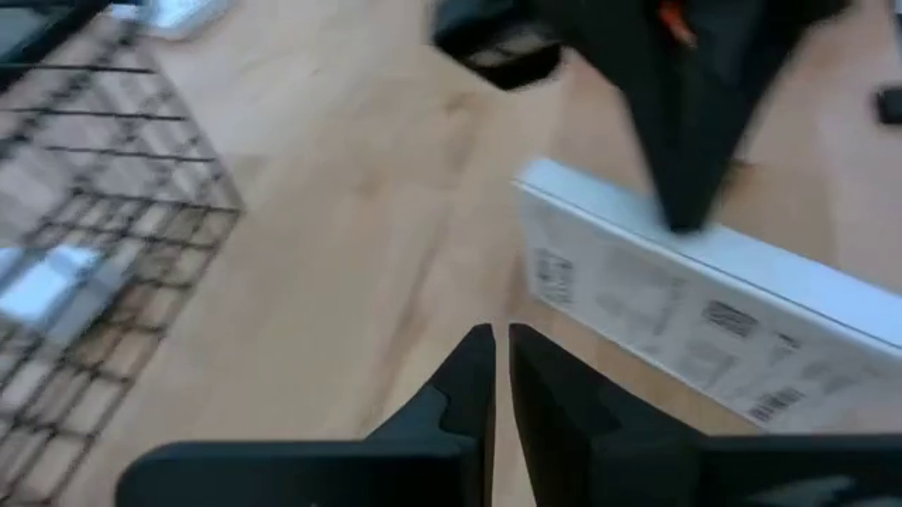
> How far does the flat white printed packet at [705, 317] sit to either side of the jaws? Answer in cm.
For the flat white printed packet at [705, 317]: 6.9 cm right.
